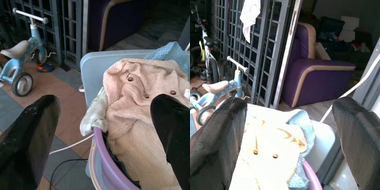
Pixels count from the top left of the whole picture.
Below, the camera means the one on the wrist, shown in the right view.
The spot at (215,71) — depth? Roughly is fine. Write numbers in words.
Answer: One thousand three hundred ninety-eight millimetres
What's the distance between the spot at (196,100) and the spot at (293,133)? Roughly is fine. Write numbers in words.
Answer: One thousand one hundred forty-six millimetres
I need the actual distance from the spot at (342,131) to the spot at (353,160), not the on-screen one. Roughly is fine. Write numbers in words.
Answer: Eighteen millimetres
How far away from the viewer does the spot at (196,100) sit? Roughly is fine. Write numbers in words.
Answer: One thousand two hundred eighty-nine millimetres
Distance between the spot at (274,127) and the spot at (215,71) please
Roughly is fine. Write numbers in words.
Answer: One thousand one hundred seventy-two millimetres
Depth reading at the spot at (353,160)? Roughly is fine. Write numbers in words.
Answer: Eighty millimetres
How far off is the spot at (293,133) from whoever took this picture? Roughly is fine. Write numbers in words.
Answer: Four hundred thirty-one millimetres
